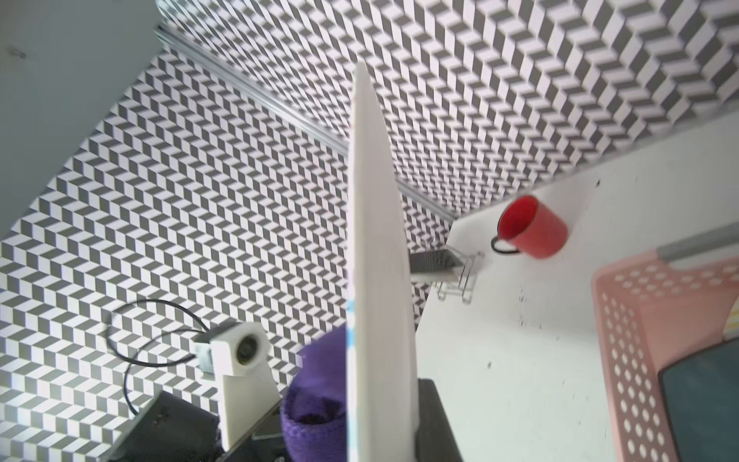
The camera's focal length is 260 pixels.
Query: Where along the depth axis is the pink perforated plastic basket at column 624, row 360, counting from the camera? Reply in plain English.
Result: Looks like 10.0 in.
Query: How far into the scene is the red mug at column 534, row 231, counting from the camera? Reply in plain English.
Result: 16.9 in.
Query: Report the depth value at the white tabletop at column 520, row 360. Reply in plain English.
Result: That's 16.4 in.
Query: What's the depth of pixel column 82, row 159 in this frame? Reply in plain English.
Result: Its depth is about 22.4 in.
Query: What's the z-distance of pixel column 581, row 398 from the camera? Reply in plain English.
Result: About 12.7 in from the camera.
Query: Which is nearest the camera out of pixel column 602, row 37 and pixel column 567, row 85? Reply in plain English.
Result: Pixel column 602, row 37 sits closer.
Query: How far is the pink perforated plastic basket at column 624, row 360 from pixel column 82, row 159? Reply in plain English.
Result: approx 39.1 in
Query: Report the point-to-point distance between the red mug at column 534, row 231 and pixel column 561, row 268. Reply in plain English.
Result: approx 2.8 in
